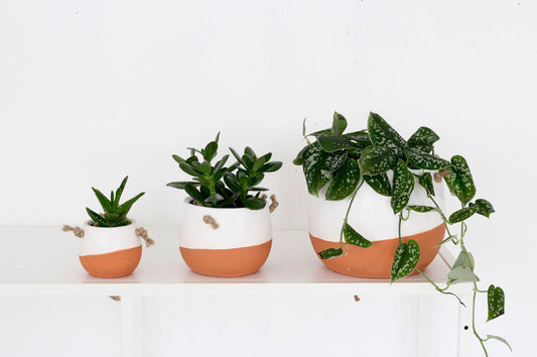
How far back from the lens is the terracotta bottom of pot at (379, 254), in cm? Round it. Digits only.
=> 131
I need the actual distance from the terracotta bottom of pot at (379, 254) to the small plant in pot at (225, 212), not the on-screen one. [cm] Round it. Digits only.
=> 23
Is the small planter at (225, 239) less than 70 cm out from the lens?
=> no
